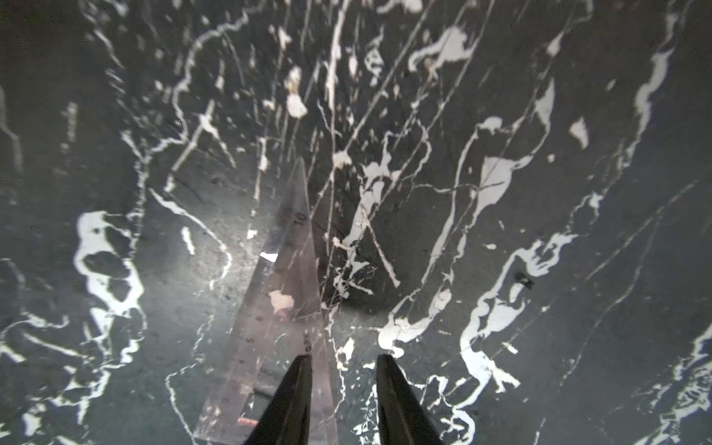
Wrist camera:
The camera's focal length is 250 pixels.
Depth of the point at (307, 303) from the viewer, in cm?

Somewhere near 11.3 cm.

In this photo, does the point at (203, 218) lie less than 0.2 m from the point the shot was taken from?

yep

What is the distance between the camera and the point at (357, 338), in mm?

The camera is 121 mm from the point at (357, 338).

